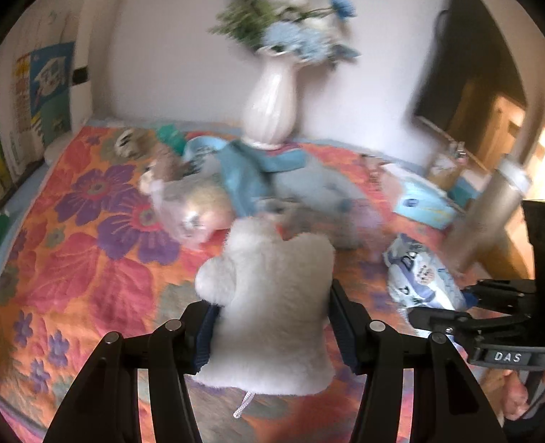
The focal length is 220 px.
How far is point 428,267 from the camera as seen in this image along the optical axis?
136mm

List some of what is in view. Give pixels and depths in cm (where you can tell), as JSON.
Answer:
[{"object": "flowered cloth", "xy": [80, 245]}, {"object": "white fluffy mitten", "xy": [273, 302], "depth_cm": 8.6}, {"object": "clear bag", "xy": [191, 209]}]

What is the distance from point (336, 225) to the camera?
0.697 ft

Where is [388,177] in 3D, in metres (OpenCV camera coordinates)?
(0.201, -0.077, 0.339)

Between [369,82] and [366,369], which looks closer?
[366,369]

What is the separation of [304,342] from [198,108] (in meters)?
0.448

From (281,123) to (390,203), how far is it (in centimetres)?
21.9

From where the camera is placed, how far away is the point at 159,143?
0.968 feet

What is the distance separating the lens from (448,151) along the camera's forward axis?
0.485 metres

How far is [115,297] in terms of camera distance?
0.418 feet

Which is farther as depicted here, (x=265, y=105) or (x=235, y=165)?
(x=265, y=105)

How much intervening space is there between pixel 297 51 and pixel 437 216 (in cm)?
34.9

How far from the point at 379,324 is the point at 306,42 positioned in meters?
0.340

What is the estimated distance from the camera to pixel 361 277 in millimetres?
206

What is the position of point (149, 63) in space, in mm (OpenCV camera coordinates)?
(-233, -301, 289)

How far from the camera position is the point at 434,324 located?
0.382 ft

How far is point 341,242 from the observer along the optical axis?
0.213 metres

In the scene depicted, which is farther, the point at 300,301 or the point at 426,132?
the point at 426,132
